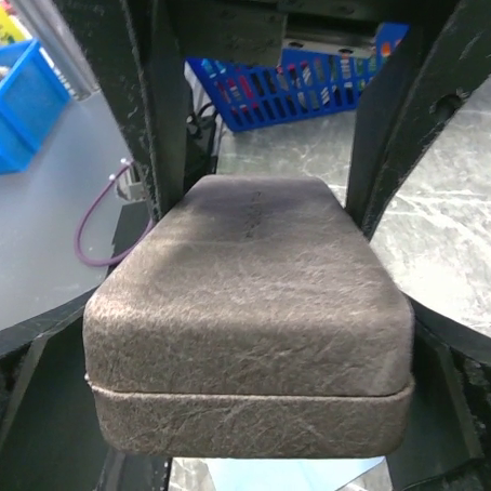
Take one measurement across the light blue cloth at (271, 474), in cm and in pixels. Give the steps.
Real span ≈ 12.0 cm
Edge pixels: (211, 475), (361, 474)
Span in the image = √((361 − 211)² + (475 − 474)²) = 150 px
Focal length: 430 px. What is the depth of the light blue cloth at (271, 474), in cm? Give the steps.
Distance from the camera = focal length × real span ÷ span in the image = 430 × 12.0 ÷ 150 = 34.4 cm
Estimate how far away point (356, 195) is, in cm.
15.7
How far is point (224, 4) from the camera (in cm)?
12.8
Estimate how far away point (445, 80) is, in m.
0.110
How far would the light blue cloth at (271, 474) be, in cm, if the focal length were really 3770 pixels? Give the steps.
Distance from the camera = focal length × real span ÷ span in the image = 3770 × 12.0 ÷ 150 = 301.6 cm
